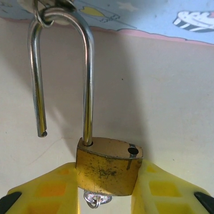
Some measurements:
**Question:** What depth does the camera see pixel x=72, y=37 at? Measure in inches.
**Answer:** About 4.0 inches.

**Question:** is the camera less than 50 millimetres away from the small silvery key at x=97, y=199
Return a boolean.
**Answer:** false

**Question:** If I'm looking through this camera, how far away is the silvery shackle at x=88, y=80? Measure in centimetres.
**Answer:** Somewhere near 7.3 centimetres.

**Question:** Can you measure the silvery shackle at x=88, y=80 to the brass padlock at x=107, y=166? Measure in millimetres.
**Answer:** Around 38 millimetres.

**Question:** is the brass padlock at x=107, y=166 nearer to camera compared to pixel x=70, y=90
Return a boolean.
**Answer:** true

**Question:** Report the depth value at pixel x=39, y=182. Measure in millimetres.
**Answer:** Estimated at 67 millimetres.

